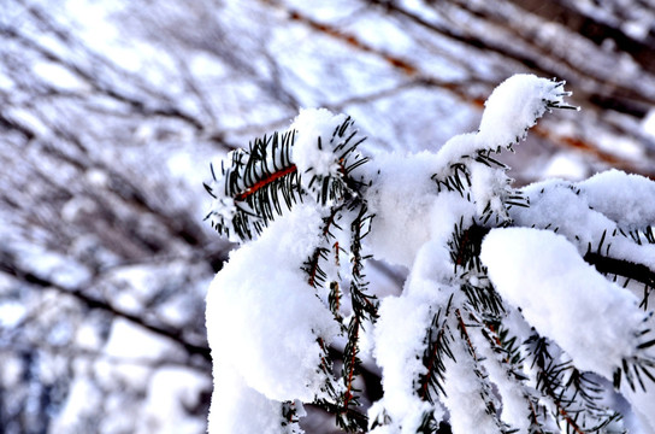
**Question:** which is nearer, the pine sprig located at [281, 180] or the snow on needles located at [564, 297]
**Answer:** The snow on needles

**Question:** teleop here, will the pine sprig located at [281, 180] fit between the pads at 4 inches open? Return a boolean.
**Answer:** True

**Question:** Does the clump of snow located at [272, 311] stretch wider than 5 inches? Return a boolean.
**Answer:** False

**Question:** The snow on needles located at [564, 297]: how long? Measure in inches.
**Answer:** Approx. 2.8 inches

